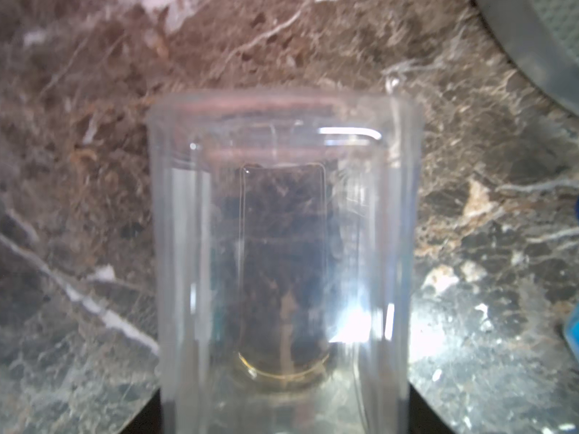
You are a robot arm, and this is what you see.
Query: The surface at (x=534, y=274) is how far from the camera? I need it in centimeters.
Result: 11.0 centimeters.
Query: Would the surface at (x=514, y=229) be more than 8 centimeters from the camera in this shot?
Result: Yep.
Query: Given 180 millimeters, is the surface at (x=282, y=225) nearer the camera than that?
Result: Yep.
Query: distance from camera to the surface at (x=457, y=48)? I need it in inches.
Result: 3.9 inches.
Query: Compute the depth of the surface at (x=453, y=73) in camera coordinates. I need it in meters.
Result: 0.101 meters.
